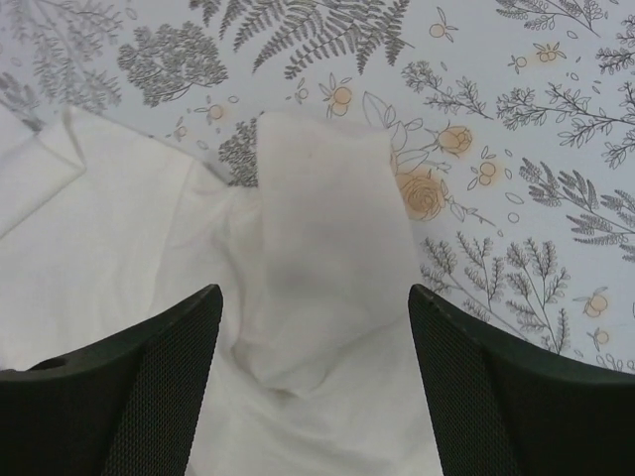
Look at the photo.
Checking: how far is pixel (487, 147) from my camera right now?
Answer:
0.228m
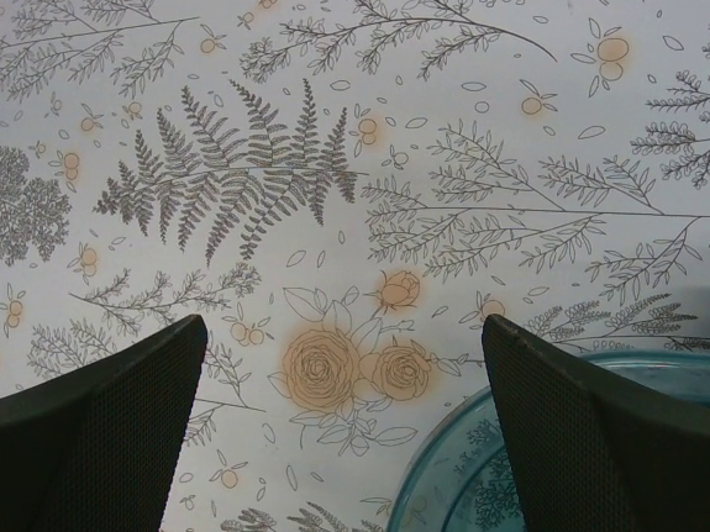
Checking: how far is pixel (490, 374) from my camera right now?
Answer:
0.143m
